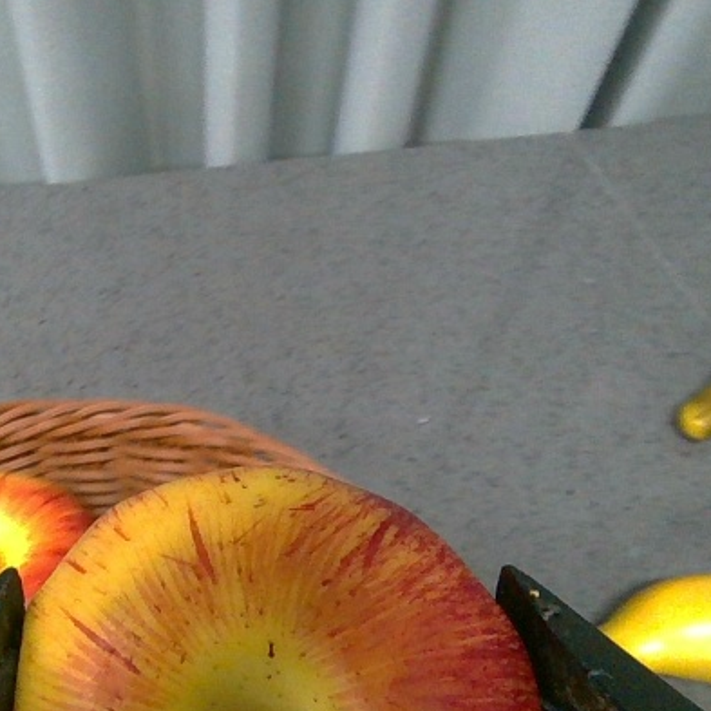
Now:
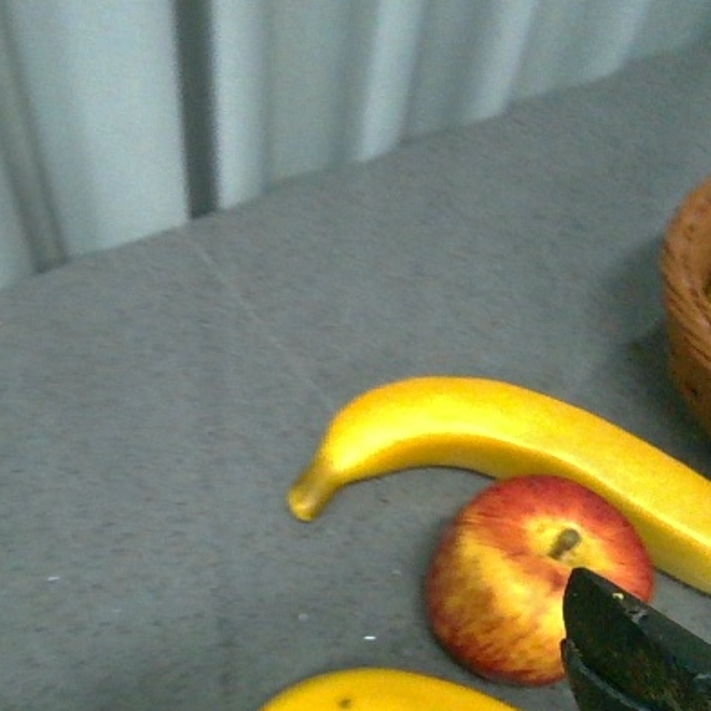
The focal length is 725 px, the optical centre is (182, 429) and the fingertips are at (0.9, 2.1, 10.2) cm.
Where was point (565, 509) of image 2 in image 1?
out of view
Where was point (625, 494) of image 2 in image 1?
out of view
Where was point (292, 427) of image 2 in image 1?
[680, 351]
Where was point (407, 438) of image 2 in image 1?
out of view
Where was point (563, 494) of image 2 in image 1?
out of view
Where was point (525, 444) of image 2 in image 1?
out of view
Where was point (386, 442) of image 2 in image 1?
out of view
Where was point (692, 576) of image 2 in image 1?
out of view
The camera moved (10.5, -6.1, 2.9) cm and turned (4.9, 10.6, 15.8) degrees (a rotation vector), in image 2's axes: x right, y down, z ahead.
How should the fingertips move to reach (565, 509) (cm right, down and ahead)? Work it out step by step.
Match in image 1: out of view, so can't triangulate
Depth ≈ 25.6 cm
Right of the camera ≈ 13.7 cm
Down from the camera ≈ 2.9 cm
Offset = (right, down, depth) - fingertips = (13.7, 2.9, 25.6) - (0.9, 2.1, 10.2) = (12.8, 0.8, 15.4) cm
Would the fingertips close on that exact spot? no
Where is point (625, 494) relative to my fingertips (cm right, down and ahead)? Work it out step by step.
Match in image 1: out of view, so can't triangulate
Depth ≈ 28.7 cm
Right of the camera ≈ 17.7 cm
Down from the camera ≈ 2.6 cm
Offset = (right, down, depth) - fingertips = (17.7, 2.6, 28.7) - (0.9, 2.1, 10.2) = (16.8, 0.5, 18.5) cm
Would the fingertips close on that exact spot? no
